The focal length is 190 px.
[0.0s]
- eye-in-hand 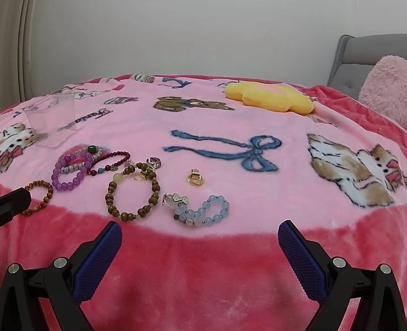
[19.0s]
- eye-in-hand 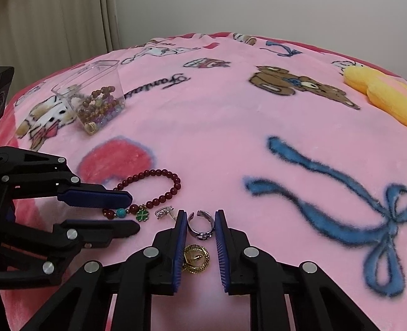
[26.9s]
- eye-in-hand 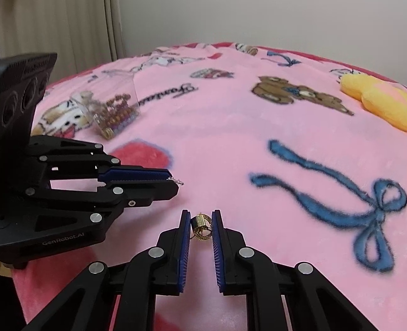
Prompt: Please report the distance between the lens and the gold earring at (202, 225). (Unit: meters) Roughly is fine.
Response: About 0.12 metres.

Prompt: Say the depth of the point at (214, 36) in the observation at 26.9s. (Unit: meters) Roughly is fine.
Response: About 1.26 metres.

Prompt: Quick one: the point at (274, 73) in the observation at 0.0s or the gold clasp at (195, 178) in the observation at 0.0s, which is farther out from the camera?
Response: The point at (274, 73) in the observation at 0.0s.

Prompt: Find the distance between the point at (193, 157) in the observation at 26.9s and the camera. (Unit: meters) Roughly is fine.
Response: About 0.22 metres.

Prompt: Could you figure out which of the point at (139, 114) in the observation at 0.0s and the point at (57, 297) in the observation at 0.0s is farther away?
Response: The point at (139, 114) in the observation at 0.0s.

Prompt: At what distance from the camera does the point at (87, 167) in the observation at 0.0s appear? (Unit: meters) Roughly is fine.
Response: About 0.22 metres.

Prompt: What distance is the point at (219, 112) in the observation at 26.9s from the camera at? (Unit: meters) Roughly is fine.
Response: About 0.29 metres.

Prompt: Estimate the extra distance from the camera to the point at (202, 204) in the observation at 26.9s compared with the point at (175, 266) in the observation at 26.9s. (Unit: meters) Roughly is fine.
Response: About 0.09 metres.

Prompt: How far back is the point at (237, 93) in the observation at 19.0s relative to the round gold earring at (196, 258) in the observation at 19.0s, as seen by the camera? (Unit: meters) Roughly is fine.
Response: About 0.17 metres.

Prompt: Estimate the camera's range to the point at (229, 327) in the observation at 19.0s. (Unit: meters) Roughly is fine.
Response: About 0.08 metres.

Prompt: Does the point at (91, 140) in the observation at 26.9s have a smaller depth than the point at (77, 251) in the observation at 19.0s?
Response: No.

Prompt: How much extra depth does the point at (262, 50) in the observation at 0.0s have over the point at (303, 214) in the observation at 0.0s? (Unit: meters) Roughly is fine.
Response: About 0.99 metres.

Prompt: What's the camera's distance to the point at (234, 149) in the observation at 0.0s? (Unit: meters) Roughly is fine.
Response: About 0.30 metres.

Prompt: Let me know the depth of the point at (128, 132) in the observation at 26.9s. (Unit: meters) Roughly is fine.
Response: About 0.26 metres.

